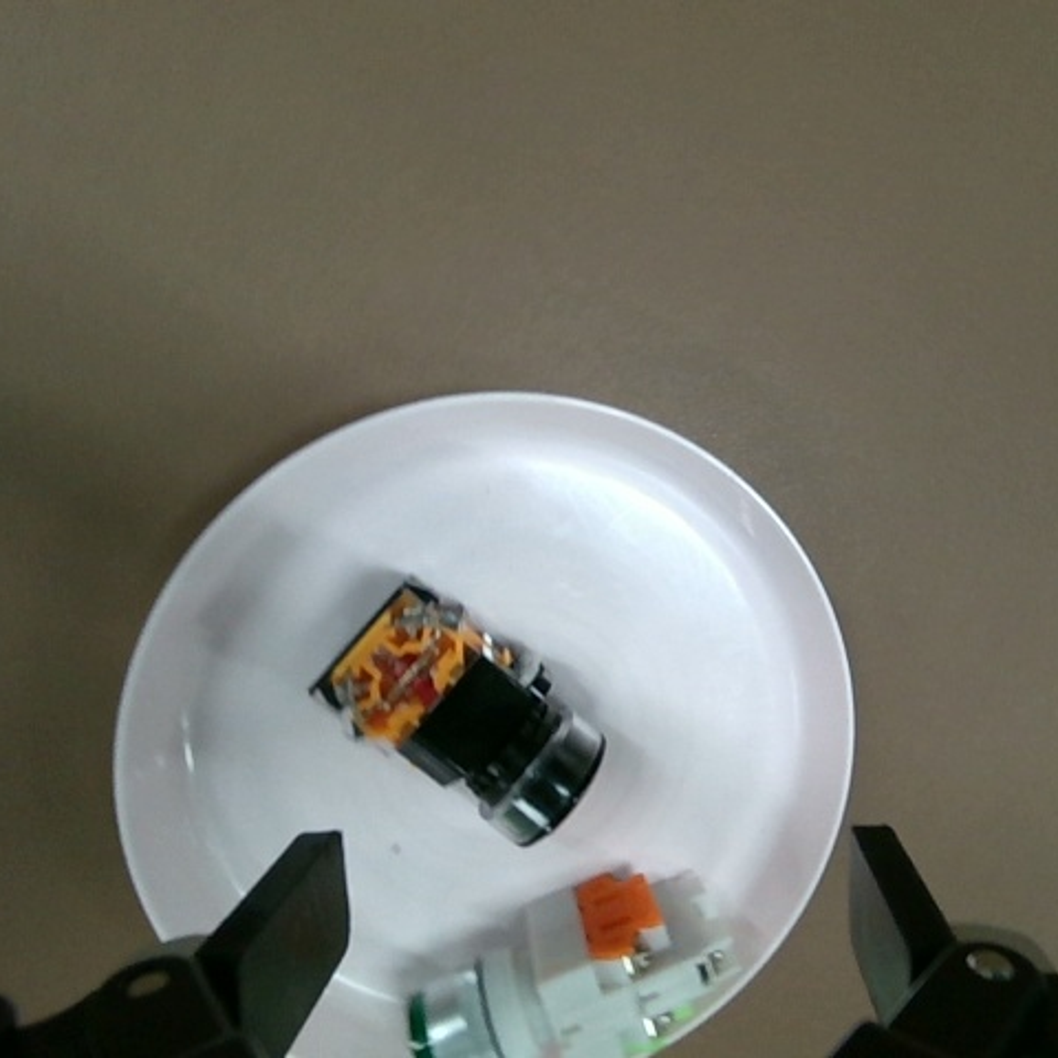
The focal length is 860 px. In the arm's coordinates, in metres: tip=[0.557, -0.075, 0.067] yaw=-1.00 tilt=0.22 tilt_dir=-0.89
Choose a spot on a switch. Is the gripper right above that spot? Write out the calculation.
Switch: pixel (459, 710)
Spot straight below the gripper: (568, 769)
Offset right in the image ≈ -0.025 m
Offset up in the image ≈ 0.015 m
Image right, in the arm's axes = (cos(yaw), sin(yaw)) = (cos(-1.00), sin(-1.00)) = (0.540, -0.841)
Image up, in the arm's axes = (-sin(yaw), cos(yaw)) = (0.841, 0.540)
Move = offset right × image right + offset up × image up = -0.025 × (0.540, -0.841) + 0.015 × (0.841, 0.540) = (-0.001, 0.029) m
Goal = tip + move = (0.557, -0.075) + (-0.001, 0.029) = (0.556, -0.046) m
Length of the move = √((-0.001)² + 0.029²) = 0.029 m
Lined up (within 0.02 m)? 0.029 ≥ 0.02, so no
